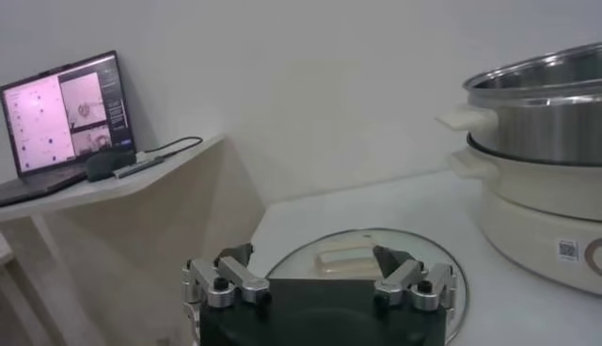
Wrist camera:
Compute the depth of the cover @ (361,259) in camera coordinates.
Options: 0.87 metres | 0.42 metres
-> 0.42 metres
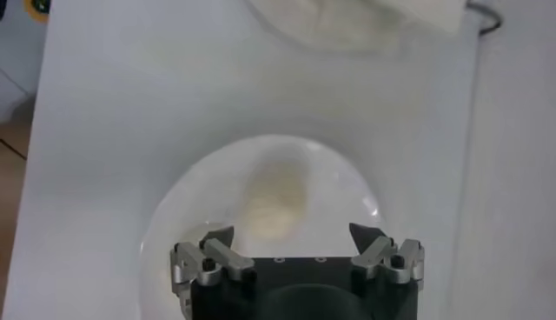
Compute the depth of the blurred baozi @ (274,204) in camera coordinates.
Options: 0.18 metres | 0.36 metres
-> 0.36 metres
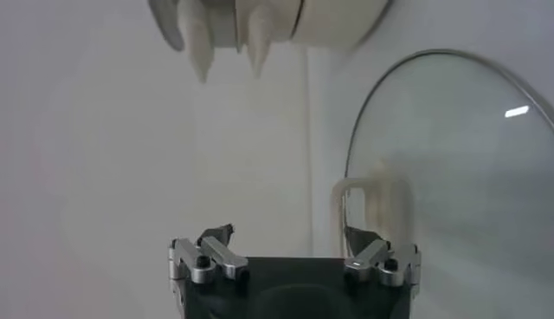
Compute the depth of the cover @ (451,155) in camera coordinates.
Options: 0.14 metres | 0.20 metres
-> 0.20 metres
